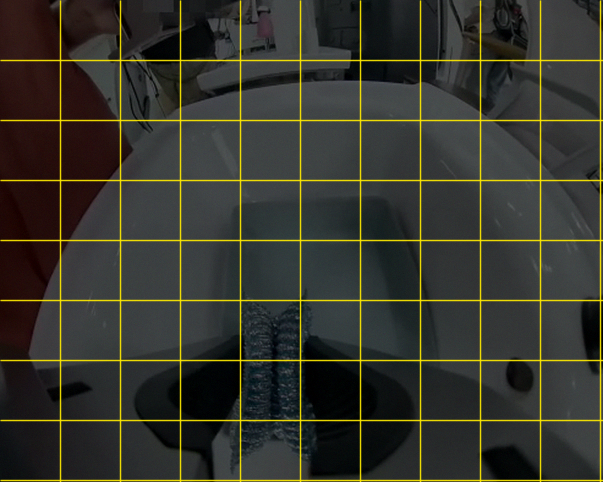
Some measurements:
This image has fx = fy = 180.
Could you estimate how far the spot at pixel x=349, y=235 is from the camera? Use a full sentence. Measured from the camera, the spot at pixel x=349, y=235 is 200 millimetres away.
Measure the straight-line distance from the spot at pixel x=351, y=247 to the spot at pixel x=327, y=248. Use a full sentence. The spot at pixel x=351, y=247 and the spot at pixel x=327, y=248 are 26 millimetres apart.
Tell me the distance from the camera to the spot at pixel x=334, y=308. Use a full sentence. The range from the camera to the spot at pixel x=334, y=308 is 166 millimetres.
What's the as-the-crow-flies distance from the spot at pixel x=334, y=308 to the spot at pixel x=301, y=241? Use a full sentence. From the spot at pixel x=334, y=308 to the spot at pixel x=301, y=241 it is 77 millimetres.
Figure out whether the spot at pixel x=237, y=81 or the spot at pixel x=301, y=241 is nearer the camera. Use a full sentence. Of the spot at pixel x=237, y=81 and the spot at pixel x=301, y=241, the one nearer the lens is the spot at pixel x=301, y=241.
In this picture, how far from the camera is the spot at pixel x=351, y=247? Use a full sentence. Measured from the camera, the spot at pixel x=351, y=247 is 196 millimetres away.
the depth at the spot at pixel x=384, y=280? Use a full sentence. The spot at pixel x=384, y=280 is at a depth of 177 millimetres.
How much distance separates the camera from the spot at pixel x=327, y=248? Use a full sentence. The estimated depth of the spot at pixel x=327, y=248 from the camera is 195 millimetres.
